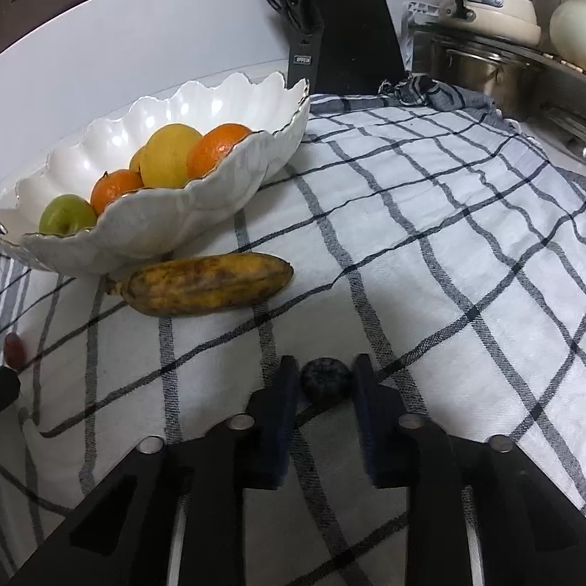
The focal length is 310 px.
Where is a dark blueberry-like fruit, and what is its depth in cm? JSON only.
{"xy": [326, 379], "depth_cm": 11.3}
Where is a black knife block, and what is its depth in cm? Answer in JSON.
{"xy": [350, 52], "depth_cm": 30.6}
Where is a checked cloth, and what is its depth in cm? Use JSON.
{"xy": [515, 306], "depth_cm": 14.5}
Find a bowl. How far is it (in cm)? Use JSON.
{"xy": [145, 223], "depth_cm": 12.1}
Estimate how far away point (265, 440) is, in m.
0.075
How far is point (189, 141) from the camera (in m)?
0.177
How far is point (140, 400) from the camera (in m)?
0.120
